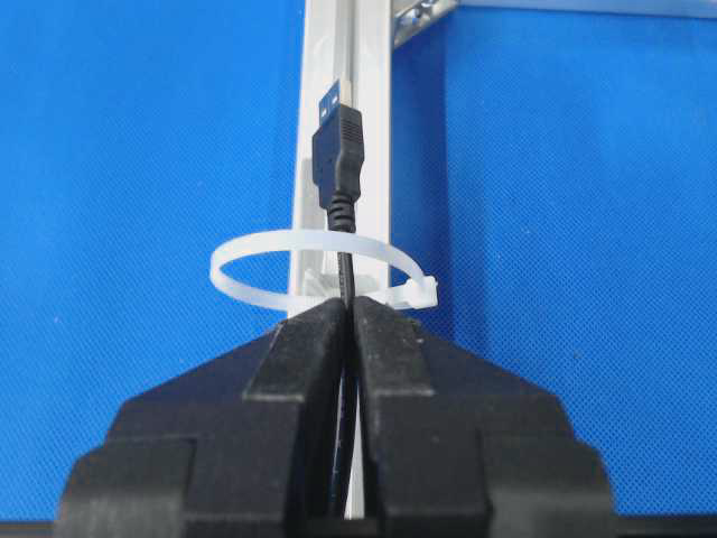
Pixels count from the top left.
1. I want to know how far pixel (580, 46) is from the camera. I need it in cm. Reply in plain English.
From where the picture was taken, pixel (580, 46) is about 28.5cm away.
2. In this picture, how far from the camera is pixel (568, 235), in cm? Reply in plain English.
Pixel (568, 235) lies at roughly 25.1cm from the camera.
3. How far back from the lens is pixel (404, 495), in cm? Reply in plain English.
Measured from the camera, pixel (404, 495) is 7.7cm away.
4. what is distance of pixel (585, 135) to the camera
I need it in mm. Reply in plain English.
Measured from the camera, pixel (585, 135) is 268mm away.
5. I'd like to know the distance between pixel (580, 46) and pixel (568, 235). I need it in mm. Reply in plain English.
From pixel (580, 46) to pixel (568, 235) it is 85mm.
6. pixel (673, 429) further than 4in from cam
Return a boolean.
true
